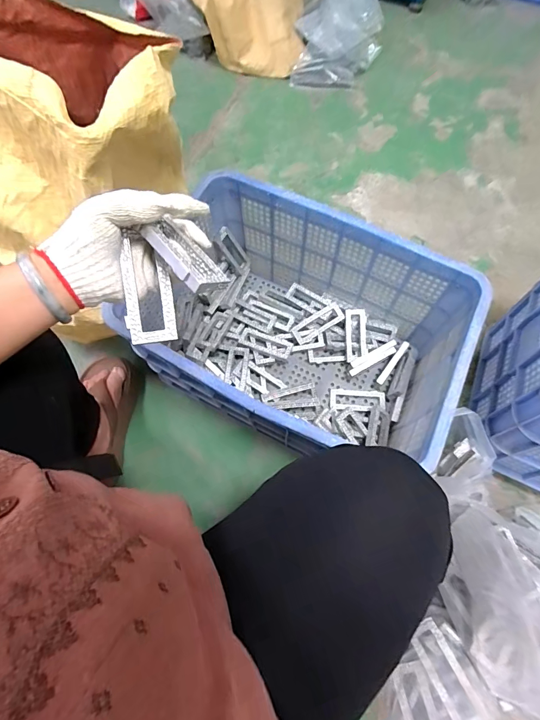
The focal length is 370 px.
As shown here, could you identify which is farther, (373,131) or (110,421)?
(373,131)

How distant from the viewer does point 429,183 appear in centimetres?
96.9

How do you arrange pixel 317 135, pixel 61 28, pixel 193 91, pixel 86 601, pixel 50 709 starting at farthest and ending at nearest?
pixel 193 91 > pixel 317 135 > pixel 61 28 > pixel 86 601 > pixel 50 709

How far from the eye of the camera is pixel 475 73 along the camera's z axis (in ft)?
3.890

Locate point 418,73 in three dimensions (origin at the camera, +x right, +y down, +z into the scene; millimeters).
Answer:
(492, -950, 1148)

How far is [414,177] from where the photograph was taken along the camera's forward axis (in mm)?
975

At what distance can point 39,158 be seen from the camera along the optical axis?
46.7 cm

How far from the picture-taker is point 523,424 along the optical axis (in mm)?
542

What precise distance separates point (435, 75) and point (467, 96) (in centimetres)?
14.1

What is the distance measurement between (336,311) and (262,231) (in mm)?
227

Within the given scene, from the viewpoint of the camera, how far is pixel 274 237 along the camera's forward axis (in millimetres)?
731

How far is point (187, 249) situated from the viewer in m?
0.350

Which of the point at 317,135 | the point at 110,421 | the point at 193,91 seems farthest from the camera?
the point at 193,91

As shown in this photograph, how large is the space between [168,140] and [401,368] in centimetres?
59.1

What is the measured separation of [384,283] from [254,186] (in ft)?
0.971

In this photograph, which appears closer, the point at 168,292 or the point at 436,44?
the point at 168,292

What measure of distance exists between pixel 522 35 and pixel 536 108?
1.332 feet

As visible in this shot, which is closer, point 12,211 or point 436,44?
point 12,211

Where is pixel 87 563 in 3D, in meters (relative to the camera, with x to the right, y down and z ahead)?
(-0.089, 0.098, 0.189)

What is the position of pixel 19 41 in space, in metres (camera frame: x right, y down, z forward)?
(-0.321, -0.412, 0.467)

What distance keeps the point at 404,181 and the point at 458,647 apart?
3.297 feet

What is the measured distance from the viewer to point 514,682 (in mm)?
485

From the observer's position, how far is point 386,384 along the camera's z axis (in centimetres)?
78.1
